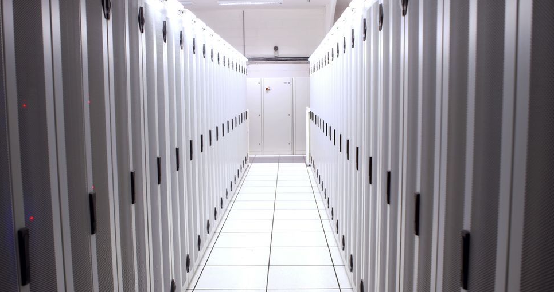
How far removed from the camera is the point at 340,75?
411cm

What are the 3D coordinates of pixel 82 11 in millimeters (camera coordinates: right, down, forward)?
(-729, -507, 1668)

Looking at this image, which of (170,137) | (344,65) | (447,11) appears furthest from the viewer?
(344,65)

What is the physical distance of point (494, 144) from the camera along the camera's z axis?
1.10m

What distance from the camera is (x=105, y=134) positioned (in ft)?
6.29

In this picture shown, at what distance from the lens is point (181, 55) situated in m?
3.34

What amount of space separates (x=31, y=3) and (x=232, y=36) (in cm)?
1063

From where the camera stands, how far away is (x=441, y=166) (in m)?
1.47

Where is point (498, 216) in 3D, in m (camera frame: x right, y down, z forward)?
(0.54, 0.17, 1.10)

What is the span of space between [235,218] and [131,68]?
3637 mm

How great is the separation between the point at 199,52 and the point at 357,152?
179cm

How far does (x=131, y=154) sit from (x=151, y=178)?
1.27 feet

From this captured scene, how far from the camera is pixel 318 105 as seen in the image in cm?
720

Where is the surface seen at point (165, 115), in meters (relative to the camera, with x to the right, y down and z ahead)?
(-0.72, -0.20, 2.88)

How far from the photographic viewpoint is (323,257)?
168 inches

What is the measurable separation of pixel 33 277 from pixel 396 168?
1.55 metres

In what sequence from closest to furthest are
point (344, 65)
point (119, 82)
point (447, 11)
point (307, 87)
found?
point (447, 11), point (119, 82), point (344, 65), point (307, 87)

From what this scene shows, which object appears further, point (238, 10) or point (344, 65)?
point (238, 10)

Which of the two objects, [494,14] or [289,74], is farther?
[289,74]

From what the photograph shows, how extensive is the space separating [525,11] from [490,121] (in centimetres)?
28

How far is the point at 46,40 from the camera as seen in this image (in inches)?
54.1

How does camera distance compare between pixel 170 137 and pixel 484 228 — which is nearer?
pixel 484 228

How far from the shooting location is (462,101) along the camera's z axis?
1290 mm
